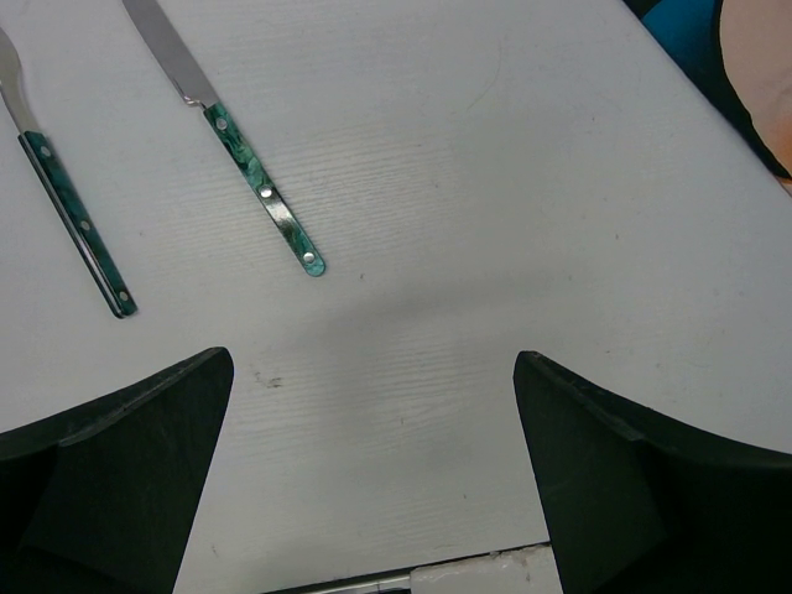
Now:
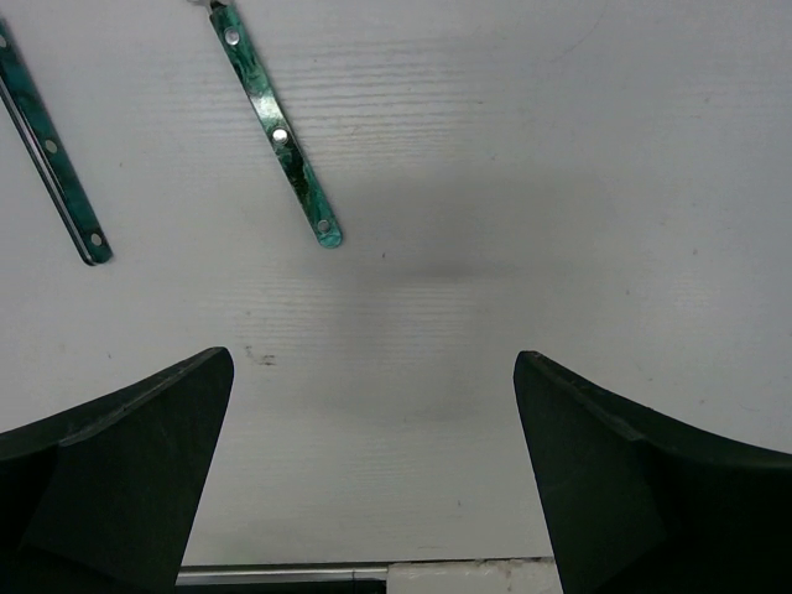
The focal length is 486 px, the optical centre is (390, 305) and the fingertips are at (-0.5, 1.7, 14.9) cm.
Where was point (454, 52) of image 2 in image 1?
[392, 112]
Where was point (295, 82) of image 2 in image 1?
[273, 151]
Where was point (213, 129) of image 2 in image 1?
[212, 195]
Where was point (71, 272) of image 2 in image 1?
[103, 325]
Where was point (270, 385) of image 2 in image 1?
[279, 405]
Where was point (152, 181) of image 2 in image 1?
[167, 242]
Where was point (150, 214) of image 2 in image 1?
[166, 269]
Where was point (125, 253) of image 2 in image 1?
[147, 304]
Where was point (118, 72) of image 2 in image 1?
[135, 162]
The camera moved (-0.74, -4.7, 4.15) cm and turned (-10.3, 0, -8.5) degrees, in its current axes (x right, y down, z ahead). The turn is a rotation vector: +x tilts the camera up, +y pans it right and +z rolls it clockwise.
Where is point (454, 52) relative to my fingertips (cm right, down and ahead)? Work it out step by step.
Same point in image 1: (392, 112)
Lens distortion: small
Without the rotation = (392, 112) rotated by (10.3, 0, 8.5) degrees = (430, 5)
Disparity in y = 5 - 52 = -47 px
Pixels from centre = 5 - 305 = -300 px
Depth = (focal length * move down - pixels from centre * move ahead) / disparity = (486 * (-4.7) - (-300) * 4.15) / (-47) = (-2284.2 - (-1245)) / (-47) = -1039.2 / (-47) = 22.1 cm
Right of the camera = (x - centre x) * depth / focal length = (454 - 390) * 22.1 / 486 = 2.9 cm
Down from the camera = (y - centre y) * depth / focal length = (52 - 305) * 22.1 / 486 = -11.5 cm
From the fingertips = (right, down, depth) - fingertips = (2.9, -11.5, 22.1) - (-0.5, 1.7, 14.9) = (3.4, -13.2, 7.2) cm
Between the fingers? no
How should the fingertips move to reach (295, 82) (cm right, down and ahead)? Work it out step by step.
Same point in image 1: (273, 151)
Lens distortion: small
Without the rotation = (273, 151) rotated by (10.3, 0, 8.5) degrees = (296, 31)
Disparity in y = 31 - 82 = -51 px
Pixels from centre = 31 - 305 = -274 px
Depth = (focal length * move down - pixels from centre * move ahead) / disparity = (486 * (-4.7) - (-274) * 4.15) / (-51) = (-2284.2 - (-1137.1)) / (-51) = -1147.1 / (-51) = 22.5 cm
Right of the camera = (x - centre x) * depth / focal length = (295 - 390) * 22.5 / 486 = -4.4 cm
Down from the camera = (y - centre y) * depth / focal length = (82 - 305) * 22.5 / 486 = -10.3 cm
From the fingertips = (right, down, depth) - fingertips = (-4.4, -10.3, 22.5) - (-0.5, 1.7, 14.9) = (-3.9, -12.0, 7.6) cm
Between the fingers? no
